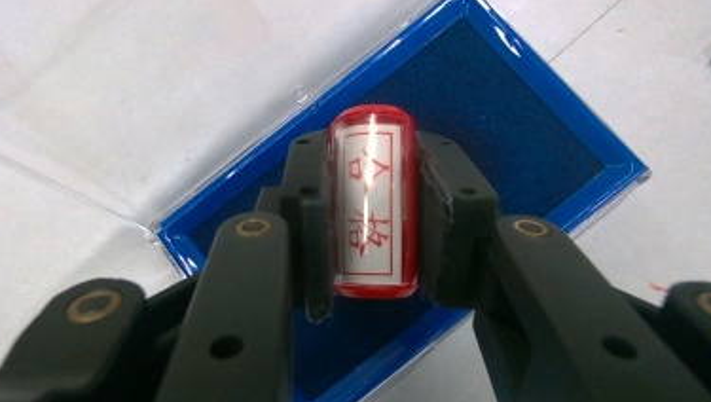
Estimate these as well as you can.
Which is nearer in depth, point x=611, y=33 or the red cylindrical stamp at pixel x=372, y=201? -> the red cylindrical stamp at pixel x=372, y=201
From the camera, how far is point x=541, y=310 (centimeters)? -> 6.1 centimeters
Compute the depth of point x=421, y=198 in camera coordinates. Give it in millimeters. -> 104 millimeters
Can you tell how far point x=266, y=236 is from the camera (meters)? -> 0.077 meters
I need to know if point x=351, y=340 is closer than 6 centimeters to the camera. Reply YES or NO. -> NO
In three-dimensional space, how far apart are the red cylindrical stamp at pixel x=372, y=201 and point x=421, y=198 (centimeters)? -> 1.3 centimeters
